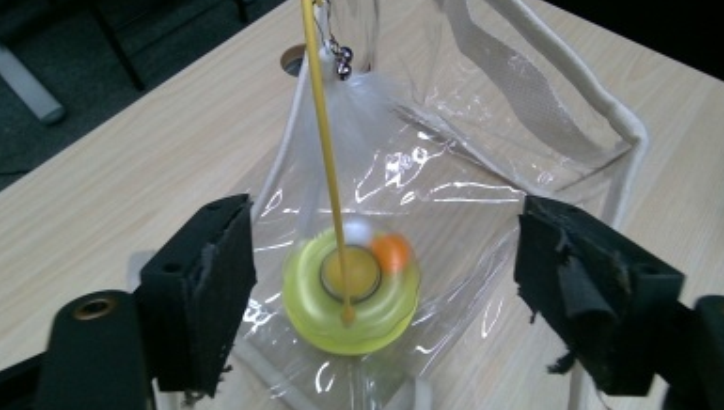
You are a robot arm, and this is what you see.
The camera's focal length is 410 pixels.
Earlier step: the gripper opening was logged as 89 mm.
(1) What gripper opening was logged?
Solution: 89 mm
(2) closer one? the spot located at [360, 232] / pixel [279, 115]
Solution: the spot located at [360, 232]
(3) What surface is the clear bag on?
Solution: A light wood-grain tabletop
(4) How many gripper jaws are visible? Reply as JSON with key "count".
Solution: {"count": 2}
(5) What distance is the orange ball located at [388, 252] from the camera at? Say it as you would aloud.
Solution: twenty-five centimetres
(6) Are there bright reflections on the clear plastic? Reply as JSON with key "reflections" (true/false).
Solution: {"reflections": true}
